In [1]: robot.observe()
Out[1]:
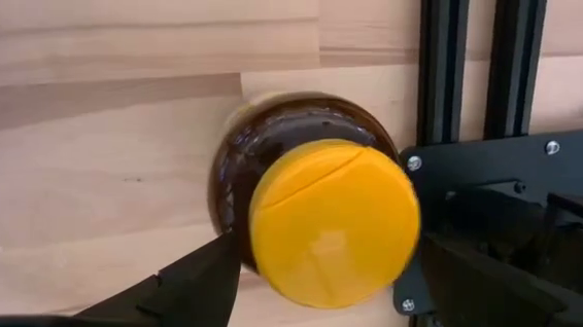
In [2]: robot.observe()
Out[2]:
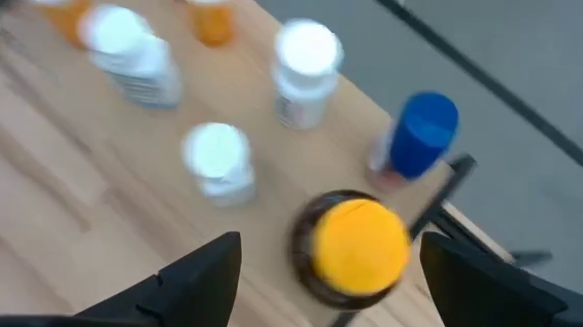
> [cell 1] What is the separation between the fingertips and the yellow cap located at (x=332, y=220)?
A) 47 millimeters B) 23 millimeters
B
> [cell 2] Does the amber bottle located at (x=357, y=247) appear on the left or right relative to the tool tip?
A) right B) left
A
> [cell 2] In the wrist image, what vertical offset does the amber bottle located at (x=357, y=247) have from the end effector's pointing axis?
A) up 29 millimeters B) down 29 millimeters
B
